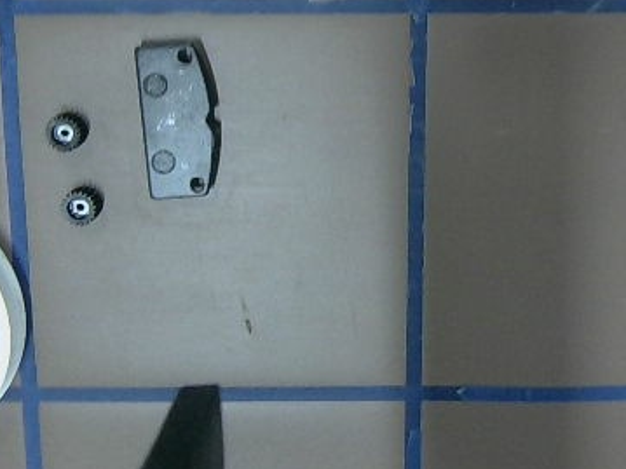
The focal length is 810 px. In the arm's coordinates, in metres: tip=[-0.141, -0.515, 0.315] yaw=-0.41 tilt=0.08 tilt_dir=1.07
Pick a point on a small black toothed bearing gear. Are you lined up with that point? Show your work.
Small black toothed bearing gear: at (84, 203)
Going straight down, the gripper lands at: (387, 199)
Gap right in the picture ≈ -0.178 m
Gap up in the picture ≈ 0.003 m
Picture right, in the arm's axes = (cos(yaw), sin(yaw)) = (cos(-0.41), sin(-0.41)) = (0.917, -0.399)
Picture up, in the arm's axes = (-sin(yaw), cos(yaw)) = (0.399, 0.917)
Move = gap right * picture right + gap up * picture up = -0.178 * (0.917, -0.399) + 0.003 * (0.399, 0.917) = (-0.162, 0.074) m
Target = tip + move = (-0.141, -0.515) + (-0.162, 0.074) = (-0.303, -0.441) m
Distance to move = sqrt((-0.162)^2 + 0.074^2) = 0.178 m
Lined up (within 0.02 m)? 0.178 >= 0.02, so no
